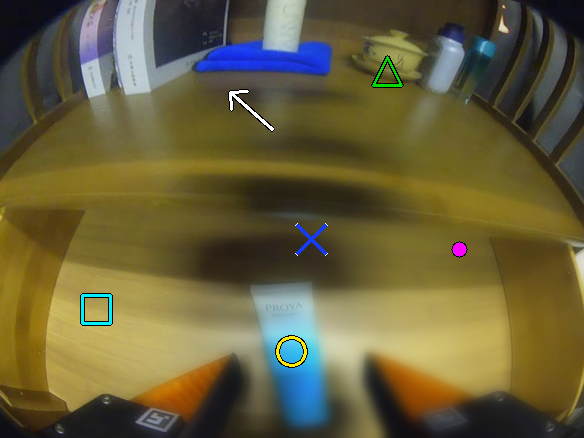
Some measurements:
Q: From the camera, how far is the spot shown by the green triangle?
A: 9.0 in
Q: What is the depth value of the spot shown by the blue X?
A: 8.9 in
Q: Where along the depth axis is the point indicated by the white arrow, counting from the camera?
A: 6.9 in
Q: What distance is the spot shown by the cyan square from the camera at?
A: 6.6 in
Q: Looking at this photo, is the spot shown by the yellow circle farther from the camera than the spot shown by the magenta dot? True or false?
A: False
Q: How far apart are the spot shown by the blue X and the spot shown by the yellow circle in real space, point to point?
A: 4.4 in
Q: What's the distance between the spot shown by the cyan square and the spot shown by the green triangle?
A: 15.8 in
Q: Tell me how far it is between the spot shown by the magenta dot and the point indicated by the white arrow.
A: 10.9 in
